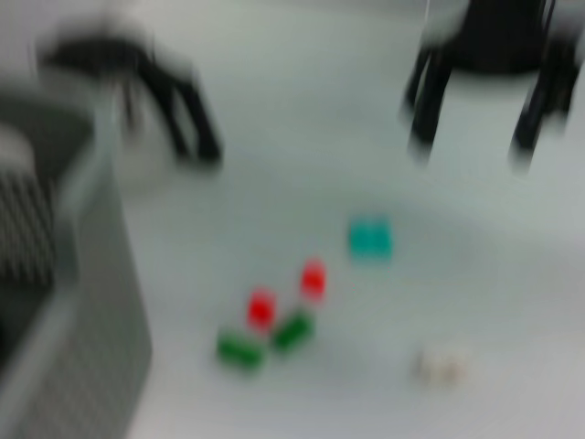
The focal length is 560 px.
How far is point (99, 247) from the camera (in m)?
0.232
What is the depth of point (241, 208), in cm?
48.9
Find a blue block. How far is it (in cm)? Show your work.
Location: (370, 237)
Edges: (349, 238), (391, 238)
Size in pixels = 391 - 349 = 42 px
Actual size ≈ 3.5 cm
Distance from the camera = focal length · actual size / size in pixels = 560 · 3.5 / 42 = 46.7 cm
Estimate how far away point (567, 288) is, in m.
0.435
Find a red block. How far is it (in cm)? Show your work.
Location: (313, 279)
Edges: (301, 280), (325, 280)
Size in pixels = 325 - 301 = 24 px
Actual size ≈ 1.9 cm
Distance from the camera = focal length · actual size / size in pixels = 560 · 1.9 / 24 = 44.3 cm
